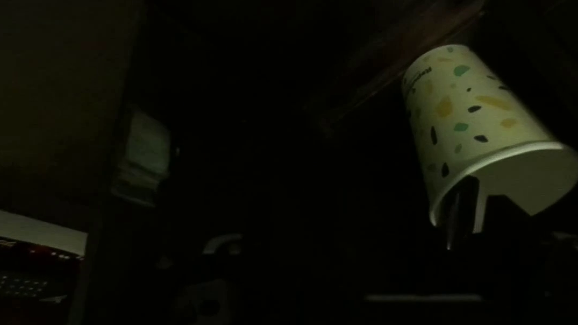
[request] Distance of the surface at (465, 78) from the lens in m? Reply in plain English.
[reply] The camera sees the surface at (465, 78) at a depth of 0.254 m.
[request] Distance, the surface at (507, 125) to the surface at (22, 0) in m? Reply in plain English.
[reply] Straight-line distance, the surface at (507, 125) to the surface at (22, 0): 0.285 m.
[request] The surface at (416, 129) is how far from the camera in m? Reply in plain English.
[reply] From the viewpoint of this photo, the surface at (416, 129) is 0.271 m away.
